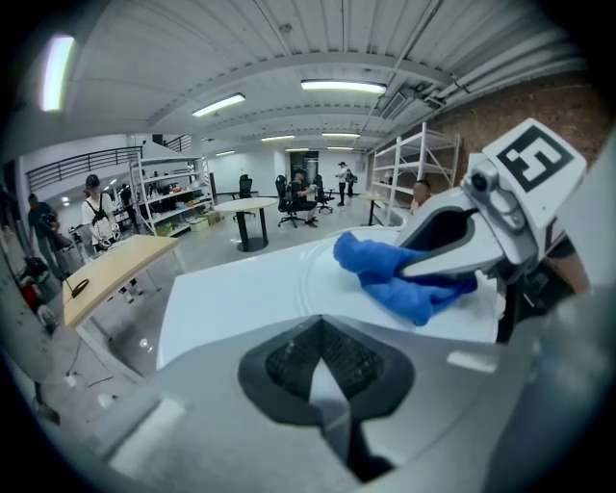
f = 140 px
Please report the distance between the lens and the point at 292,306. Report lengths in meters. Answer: 0.141
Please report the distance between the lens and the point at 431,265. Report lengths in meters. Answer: 0.105
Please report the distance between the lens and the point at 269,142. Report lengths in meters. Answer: 4.631
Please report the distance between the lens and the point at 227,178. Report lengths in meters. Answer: 5.241
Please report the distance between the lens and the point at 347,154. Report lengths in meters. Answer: 4.853
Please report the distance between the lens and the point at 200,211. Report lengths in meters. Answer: 3.538
